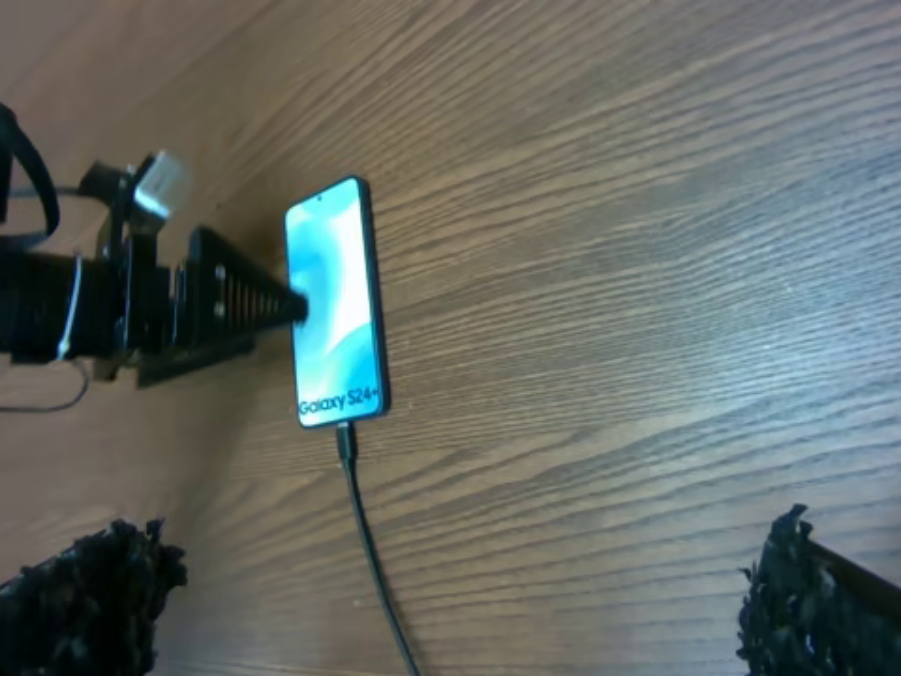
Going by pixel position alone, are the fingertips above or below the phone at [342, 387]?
below
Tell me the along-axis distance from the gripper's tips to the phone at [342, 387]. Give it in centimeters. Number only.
26.2
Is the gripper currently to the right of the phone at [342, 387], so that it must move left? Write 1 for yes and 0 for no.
1
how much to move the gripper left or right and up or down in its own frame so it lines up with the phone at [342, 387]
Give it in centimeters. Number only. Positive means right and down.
-7.8, 11.7
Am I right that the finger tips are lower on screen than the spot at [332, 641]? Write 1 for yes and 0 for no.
0
